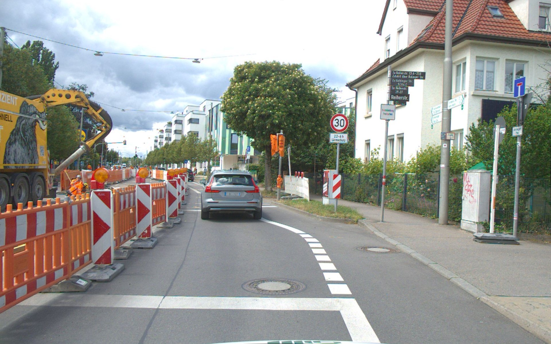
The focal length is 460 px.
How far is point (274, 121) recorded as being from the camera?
2342cm

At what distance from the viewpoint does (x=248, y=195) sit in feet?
43.1

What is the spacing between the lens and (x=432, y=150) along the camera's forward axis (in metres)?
22.5

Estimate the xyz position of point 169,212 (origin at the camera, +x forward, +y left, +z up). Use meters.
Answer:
(13.44, 3.21, -1.19)

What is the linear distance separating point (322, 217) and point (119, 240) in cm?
800

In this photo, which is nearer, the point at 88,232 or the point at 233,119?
the point at 88,232

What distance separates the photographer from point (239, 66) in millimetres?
26321

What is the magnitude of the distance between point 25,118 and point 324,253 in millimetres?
12623

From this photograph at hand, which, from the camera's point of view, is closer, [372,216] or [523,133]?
[523,133]

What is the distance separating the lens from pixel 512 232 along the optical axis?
10.9m

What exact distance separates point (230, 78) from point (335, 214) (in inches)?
619

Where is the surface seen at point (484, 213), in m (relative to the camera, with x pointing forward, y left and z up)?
(11.46, -5.06, -1.05)

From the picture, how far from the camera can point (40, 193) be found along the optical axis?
17.3 m

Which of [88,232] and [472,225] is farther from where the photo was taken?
[472,225]

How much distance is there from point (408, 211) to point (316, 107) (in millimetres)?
10345

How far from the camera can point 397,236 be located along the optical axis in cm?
1083

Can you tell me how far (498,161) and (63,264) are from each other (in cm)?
1111

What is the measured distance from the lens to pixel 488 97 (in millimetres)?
21148

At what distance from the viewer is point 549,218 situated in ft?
42.6

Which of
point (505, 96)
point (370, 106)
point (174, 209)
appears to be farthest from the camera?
point (370, 106)

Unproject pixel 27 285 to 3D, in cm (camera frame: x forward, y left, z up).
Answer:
(473, 258, -113)

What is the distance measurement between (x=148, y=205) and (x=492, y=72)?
65.9 feet

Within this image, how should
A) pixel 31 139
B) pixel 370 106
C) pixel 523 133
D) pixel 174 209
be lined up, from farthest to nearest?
pixel 370 106 → pixel 31 139 → pixel 174 209 → pixel 523 133
